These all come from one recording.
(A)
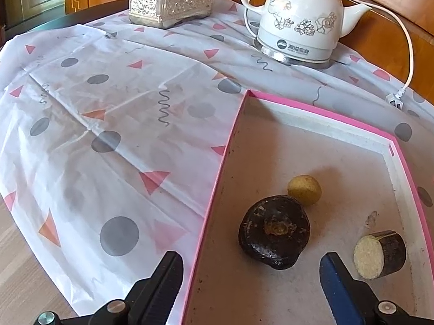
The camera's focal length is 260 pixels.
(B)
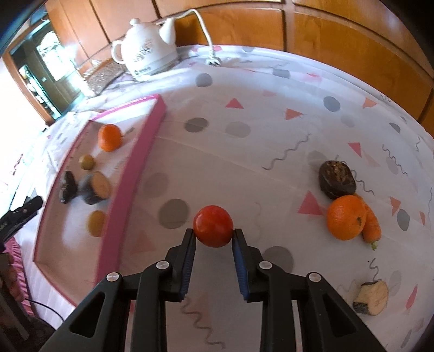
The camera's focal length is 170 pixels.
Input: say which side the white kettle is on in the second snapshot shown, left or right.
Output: Left
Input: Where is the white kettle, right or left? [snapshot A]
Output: Right
